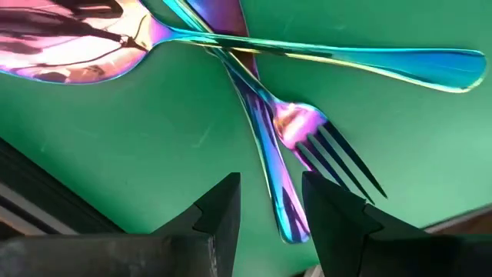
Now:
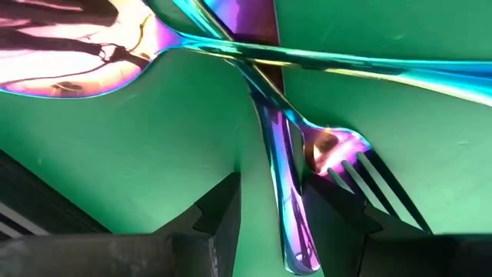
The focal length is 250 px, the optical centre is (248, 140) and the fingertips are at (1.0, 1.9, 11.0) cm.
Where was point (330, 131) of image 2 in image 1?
[294, 107]
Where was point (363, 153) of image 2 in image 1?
[322, 126]
